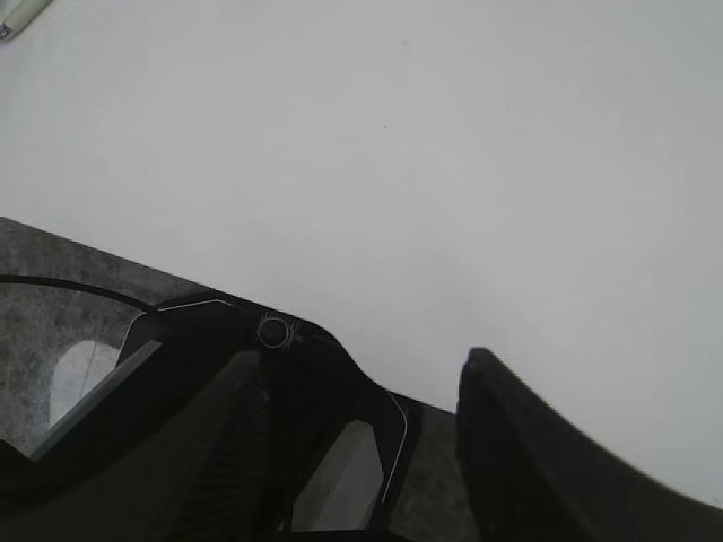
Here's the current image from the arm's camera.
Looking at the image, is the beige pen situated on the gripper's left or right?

left

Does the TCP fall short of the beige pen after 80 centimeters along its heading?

nope

